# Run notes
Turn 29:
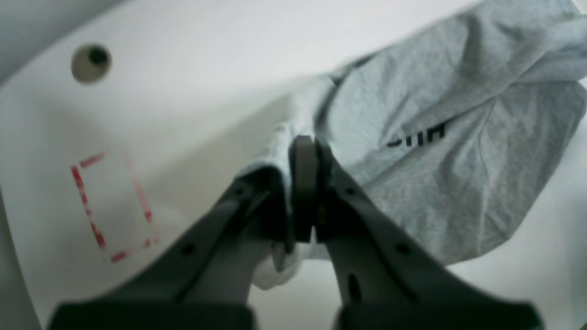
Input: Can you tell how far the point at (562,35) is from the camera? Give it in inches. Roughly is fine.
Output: That's 11 inches.
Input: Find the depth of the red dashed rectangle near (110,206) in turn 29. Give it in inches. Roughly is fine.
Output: About 14 inches.
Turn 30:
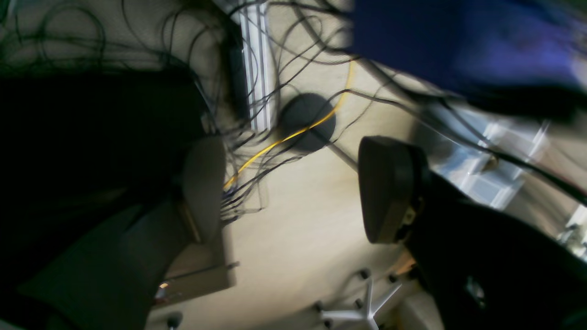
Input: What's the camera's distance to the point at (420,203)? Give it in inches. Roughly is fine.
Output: 3 inches.
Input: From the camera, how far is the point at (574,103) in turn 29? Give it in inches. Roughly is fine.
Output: Close to 11 inches.
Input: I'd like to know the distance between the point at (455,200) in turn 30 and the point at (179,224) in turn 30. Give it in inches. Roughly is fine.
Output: Best guess: 3 inches.
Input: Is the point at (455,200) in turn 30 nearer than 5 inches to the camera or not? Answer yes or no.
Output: yes
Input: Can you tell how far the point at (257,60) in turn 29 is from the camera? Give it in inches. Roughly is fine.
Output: 14 inches or so.
